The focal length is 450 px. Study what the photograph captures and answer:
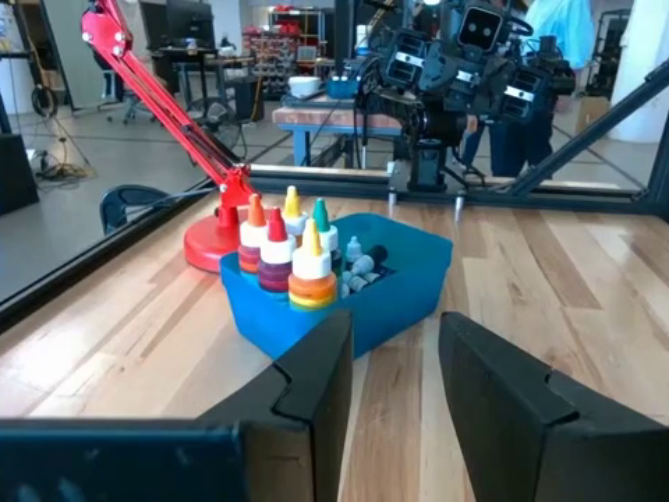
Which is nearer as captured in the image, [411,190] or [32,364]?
[32,364]

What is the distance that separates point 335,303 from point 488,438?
0.255m

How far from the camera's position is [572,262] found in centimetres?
48.6

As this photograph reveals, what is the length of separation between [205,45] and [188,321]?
4.372 meters

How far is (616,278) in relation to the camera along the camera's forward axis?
1.490 ft

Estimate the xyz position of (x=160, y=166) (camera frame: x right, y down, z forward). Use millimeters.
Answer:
(-1380, -673, 3696)

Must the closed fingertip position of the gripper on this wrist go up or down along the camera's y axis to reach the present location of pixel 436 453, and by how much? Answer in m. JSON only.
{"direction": "down", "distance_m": 0.104}

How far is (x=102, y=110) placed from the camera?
5067 mm

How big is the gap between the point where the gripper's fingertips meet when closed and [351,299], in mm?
225

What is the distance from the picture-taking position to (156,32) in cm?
406.8

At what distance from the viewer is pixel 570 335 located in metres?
0.369

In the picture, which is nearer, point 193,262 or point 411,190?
point 193,262

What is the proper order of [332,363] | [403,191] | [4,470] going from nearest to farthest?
[4,470] < [332,363] < [403,191]

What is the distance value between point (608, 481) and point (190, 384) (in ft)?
1.067

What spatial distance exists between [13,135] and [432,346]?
3.547 meters

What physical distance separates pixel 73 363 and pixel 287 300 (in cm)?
17.3

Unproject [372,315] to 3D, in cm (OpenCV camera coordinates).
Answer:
(3.1, 5.2, 36.1)

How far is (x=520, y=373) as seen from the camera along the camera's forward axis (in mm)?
71

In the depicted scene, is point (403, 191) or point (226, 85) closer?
point (403, 191)

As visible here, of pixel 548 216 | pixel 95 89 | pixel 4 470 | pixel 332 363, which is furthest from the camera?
pixel 95 89

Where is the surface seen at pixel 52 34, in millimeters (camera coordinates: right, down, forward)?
(-2680, -2063, 4453)

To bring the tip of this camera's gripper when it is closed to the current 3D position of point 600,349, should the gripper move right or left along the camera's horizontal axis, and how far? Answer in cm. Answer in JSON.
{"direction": "right", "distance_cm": 20.0}

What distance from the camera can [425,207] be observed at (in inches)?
25.91

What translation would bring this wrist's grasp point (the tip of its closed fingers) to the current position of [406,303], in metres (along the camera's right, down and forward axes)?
(0.044, 0.025, 0.275)

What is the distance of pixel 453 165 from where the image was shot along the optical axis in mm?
745

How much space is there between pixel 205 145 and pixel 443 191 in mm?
370

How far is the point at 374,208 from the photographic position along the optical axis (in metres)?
0.661
